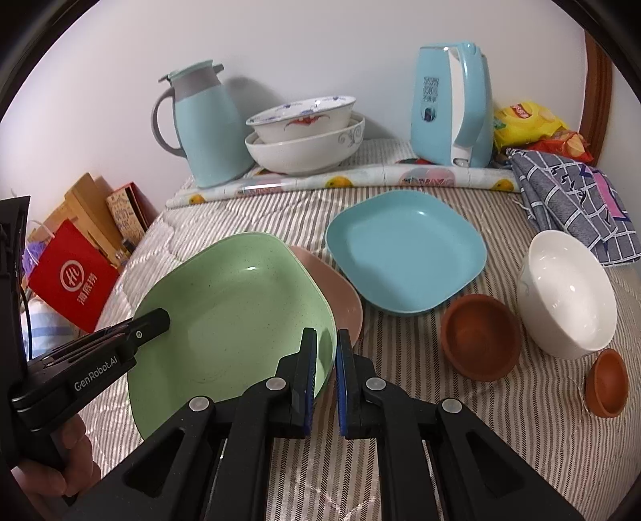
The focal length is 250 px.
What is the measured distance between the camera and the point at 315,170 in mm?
333

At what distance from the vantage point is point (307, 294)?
144mm

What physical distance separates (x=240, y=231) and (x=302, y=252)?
0.140 meters

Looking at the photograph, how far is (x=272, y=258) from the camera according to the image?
17.0cm

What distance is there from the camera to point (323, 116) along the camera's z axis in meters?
0.280

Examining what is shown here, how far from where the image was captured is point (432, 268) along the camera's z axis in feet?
0.737

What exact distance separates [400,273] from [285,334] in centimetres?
13.2

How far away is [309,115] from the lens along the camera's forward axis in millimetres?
273

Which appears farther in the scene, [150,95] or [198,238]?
[150,95]

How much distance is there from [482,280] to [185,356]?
0.270 m

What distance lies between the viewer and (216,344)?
15.5 cm

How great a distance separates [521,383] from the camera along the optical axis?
143 mm

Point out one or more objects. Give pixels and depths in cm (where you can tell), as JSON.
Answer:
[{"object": "smaller brown bowl", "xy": [606, 382]}, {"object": "blue kettle", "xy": [452, 104], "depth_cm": 24.8}, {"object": "pink plate", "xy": [341, 296], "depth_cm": 19.0}, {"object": "white bowl", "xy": [568, 289]}, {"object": "teal thermos jug", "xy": [200, 124], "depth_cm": 31.8}, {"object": "checked cloth", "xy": [573, 200]}]

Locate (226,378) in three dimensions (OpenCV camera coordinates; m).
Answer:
(-0.064, 0.068, 0.140)

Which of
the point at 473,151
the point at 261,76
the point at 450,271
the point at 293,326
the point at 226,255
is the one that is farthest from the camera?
the point at 261,76

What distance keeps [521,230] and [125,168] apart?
939mm

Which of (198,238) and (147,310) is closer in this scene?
(147,310)

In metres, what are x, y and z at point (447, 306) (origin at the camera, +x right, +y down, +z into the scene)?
(0.110, 0.030, 0.202)
